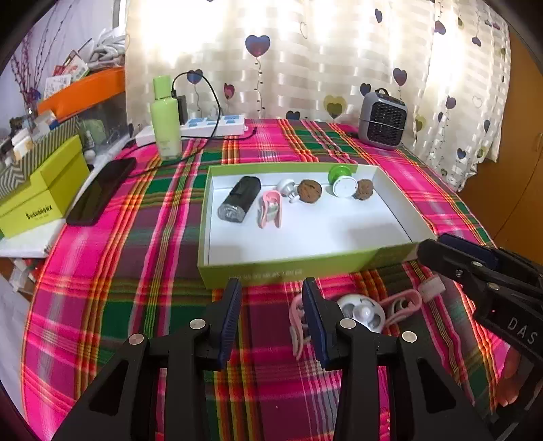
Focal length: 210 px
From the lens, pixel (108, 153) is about 373 mm away.
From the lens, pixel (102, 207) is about 223 mm away.
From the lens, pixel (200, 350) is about 65 mm away.
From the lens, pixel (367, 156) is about 377 mm away.
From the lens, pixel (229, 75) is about 428 mm away.
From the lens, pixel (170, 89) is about 254 mm away.
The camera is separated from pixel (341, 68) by 431 mm.
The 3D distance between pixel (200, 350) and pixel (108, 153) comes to 539 mm.
